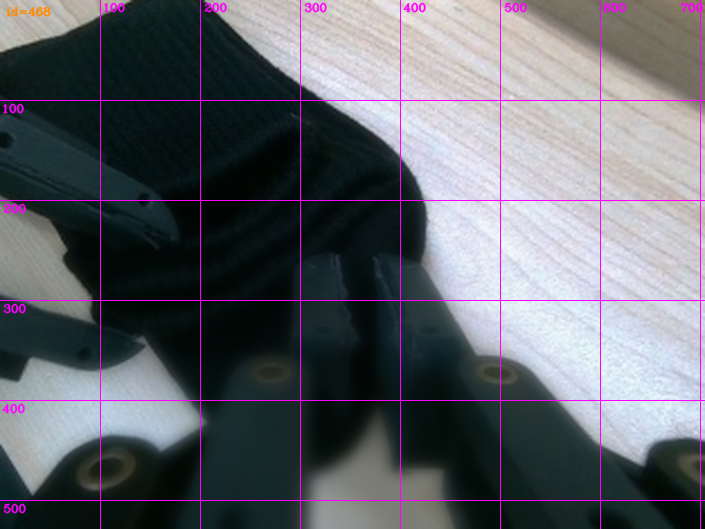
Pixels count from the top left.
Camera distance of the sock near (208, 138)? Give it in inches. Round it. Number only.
5
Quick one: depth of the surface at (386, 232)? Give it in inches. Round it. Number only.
4
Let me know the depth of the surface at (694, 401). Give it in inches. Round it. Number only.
4
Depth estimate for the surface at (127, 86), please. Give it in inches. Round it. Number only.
5
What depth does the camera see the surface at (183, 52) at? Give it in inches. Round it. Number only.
5
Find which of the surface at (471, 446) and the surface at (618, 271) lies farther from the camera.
surface at (618, 271)
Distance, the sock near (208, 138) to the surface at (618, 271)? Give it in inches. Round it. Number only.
4
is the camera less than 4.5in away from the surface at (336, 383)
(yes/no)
yes
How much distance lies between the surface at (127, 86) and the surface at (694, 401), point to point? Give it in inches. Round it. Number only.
6
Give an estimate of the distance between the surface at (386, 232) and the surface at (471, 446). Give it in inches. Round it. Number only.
2
